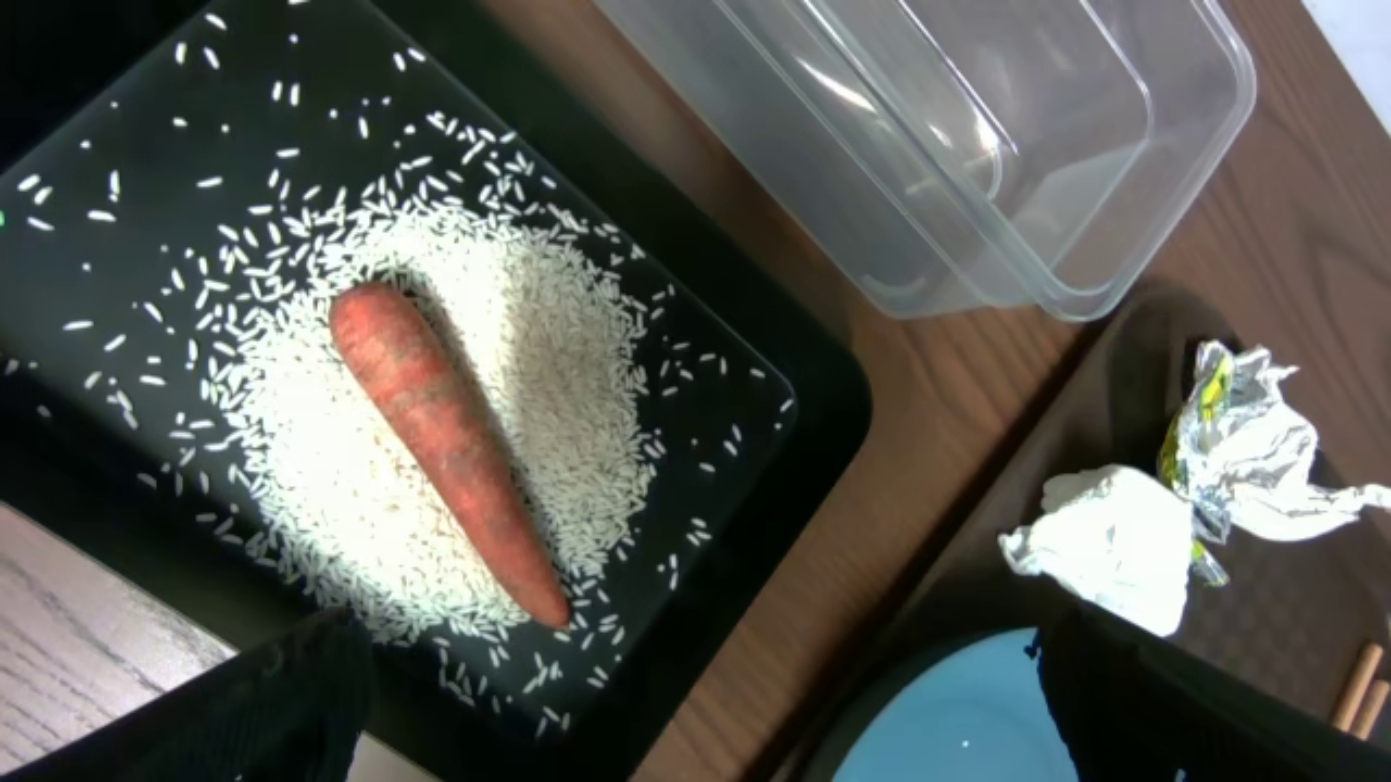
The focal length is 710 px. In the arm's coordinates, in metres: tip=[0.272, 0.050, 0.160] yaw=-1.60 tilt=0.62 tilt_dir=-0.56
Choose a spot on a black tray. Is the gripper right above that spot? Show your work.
Black tray: at (66, 452)
Going straight down, the gripper lands at: (537, 515)
Error right in the image ≈ -0.138 m
Error up in the image ≈ 0.021 m
Image right, in the arm's axes = (cos(yaw), sin(yaw)) = (cos(-1.60), sin(-1.60)) = (-0.029, -1.000)
Image up, in the arm's axes = (-sin(yaw), cos(yaw)) = (1.000, -0.029)
Move = error right * image right + error up * image up = -0.138 * (-0.029, -1.000) + 0.021 * (1.000, -0.029) = (0.025, 0.137) m
New position = tip + move = (0.272, 0.050) + (0.025, 0.137) = (0.297, 0.187) m
Length of the move = sqrt(0.025^2 + 0.137^2) = 0.139 m
Lined up (within 0.02 m)? 0.139 >= 0.02, so no
